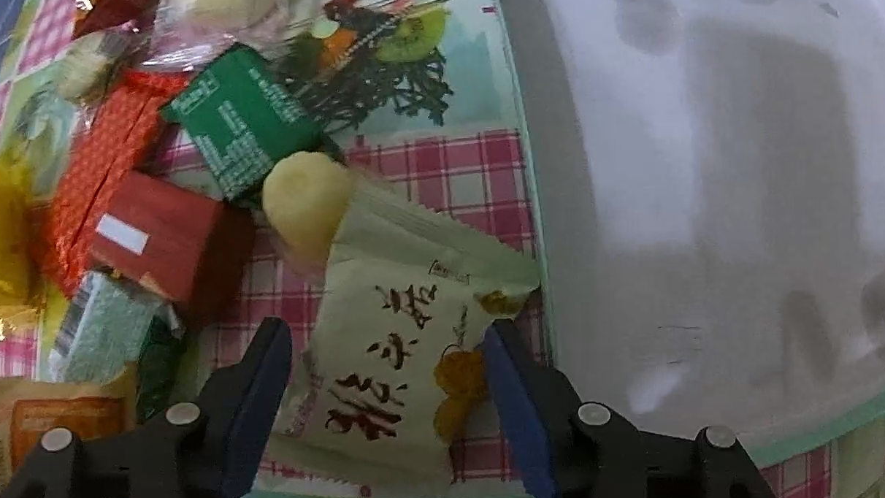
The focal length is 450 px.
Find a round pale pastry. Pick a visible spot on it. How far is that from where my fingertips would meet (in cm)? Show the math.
Where the fingertips would meet: pixel (386, 332), depth ~ 12.9 cm
Round pale pastry: pixel (301, 198), depth ~ 13.2 cm
Ahead = object depth - fingertip depth = 13.2 - 12.9 = 0.3 cm
Right of the fingertips ~ -2.5 cm
Down from the fingertips ~ -3.9 cm
Total distance = sqrt(ahead**2 + right**2 + down**2) = sqrt(0.3**2 + (-2.5)**2 + (-3.9)**2) = 4.6 cm
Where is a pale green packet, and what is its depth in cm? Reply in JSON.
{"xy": [404, 352], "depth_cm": 12.1}
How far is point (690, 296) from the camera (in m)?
0.125
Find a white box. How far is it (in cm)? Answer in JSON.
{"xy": [740, 147], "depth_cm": 13.4}
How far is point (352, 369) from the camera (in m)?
0.118
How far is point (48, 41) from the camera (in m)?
0.271
